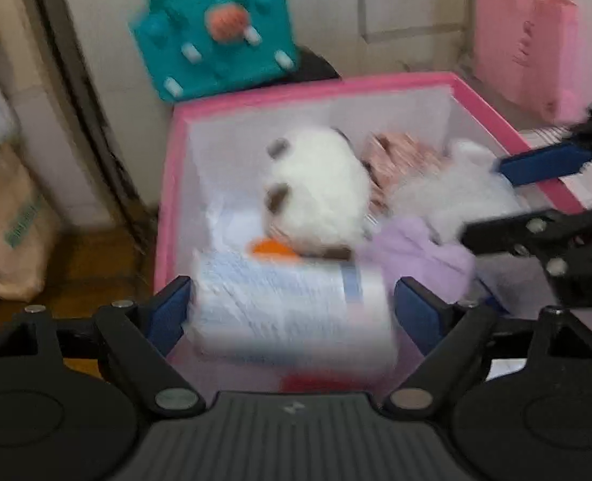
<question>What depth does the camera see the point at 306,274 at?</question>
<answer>15.0 cm</answer>
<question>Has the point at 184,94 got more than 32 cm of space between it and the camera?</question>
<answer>yes</answer>
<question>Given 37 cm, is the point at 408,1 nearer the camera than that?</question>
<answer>no</answer>
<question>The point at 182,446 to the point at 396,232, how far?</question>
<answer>15.5 cm</answer>
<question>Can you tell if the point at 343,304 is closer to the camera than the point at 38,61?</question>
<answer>yes</answer>
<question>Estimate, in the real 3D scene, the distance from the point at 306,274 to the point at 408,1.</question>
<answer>103.4 cm</answer>
